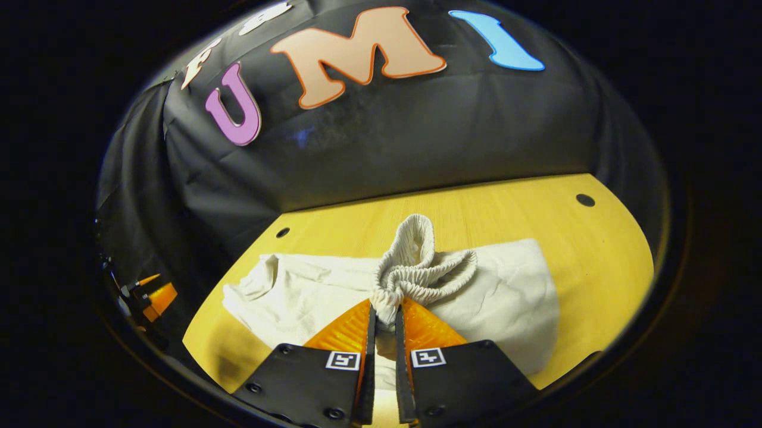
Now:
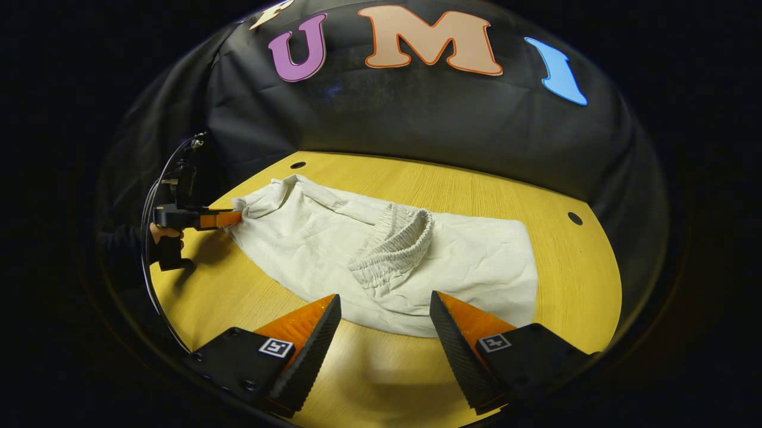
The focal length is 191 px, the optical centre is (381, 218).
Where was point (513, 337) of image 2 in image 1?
on the gripper
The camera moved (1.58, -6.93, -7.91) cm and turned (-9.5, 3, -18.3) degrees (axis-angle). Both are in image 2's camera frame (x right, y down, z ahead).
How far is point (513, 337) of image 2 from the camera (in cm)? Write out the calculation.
In image 1: it moves with the camera, so can't triangulate
Estimated depth ≈ 6.1 cm
